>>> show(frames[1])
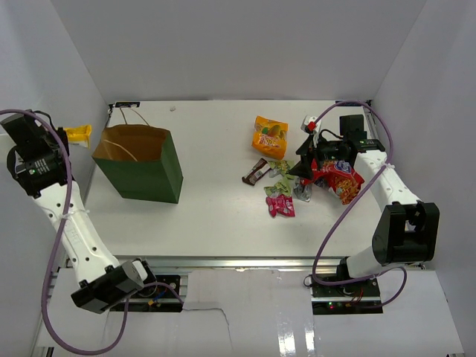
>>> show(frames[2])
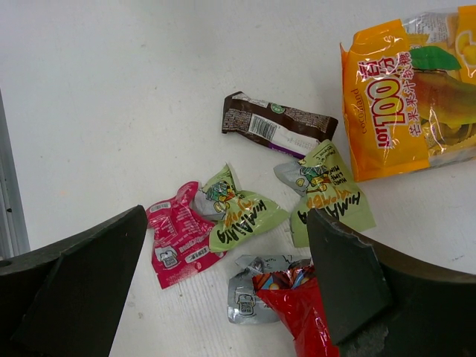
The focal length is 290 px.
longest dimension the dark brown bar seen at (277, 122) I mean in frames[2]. roughly 119 mm
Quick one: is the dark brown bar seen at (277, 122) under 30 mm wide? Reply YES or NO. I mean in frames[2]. NO
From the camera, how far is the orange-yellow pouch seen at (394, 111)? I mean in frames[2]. roughly 244 mm
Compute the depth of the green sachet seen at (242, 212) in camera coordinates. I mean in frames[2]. roughly 303 mm
